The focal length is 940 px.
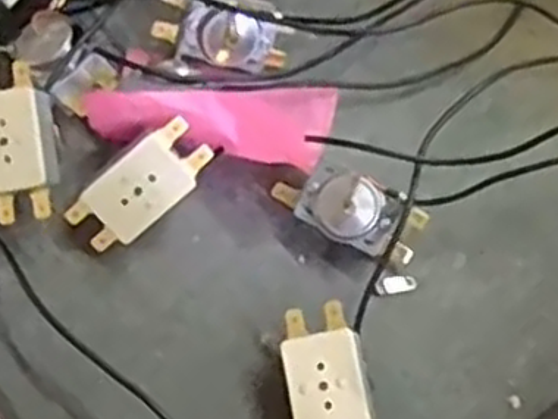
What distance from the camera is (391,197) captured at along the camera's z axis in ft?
1.226

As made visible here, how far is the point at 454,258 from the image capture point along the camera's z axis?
0.393 metres

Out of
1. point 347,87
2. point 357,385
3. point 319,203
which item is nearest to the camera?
point 357,385

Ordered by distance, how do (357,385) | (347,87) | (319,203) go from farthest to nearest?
(347,87)
(319,203)
(357,385)

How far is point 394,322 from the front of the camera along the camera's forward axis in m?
0.380

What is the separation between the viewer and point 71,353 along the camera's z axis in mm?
363

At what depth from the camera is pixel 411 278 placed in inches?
15.23

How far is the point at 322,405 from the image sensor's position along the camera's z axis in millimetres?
342

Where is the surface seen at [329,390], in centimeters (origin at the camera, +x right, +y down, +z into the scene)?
(1.8, 6.5, 34.2)

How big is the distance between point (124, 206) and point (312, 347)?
0.090 meters

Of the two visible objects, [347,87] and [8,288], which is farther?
[347,87]

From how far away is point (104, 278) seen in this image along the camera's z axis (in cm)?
37.6

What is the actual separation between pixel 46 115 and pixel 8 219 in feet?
0.142

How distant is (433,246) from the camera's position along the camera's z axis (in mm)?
392

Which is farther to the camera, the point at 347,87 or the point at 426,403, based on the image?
the point at 347,87

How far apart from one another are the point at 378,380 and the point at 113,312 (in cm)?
10.7

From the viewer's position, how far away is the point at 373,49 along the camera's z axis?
1.420 ft

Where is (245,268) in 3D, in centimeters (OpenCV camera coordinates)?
(-1.4, 2.4, 38.4)

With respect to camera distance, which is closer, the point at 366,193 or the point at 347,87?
the point at 366,193

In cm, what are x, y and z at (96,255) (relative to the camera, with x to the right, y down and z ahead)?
(-7.4, 1.8, 37.7)

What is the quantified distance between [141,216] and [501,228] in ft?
0.492

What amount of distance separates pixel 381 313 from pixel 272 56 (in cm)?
11.9

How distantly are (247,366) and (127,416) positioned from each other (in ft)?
0.166
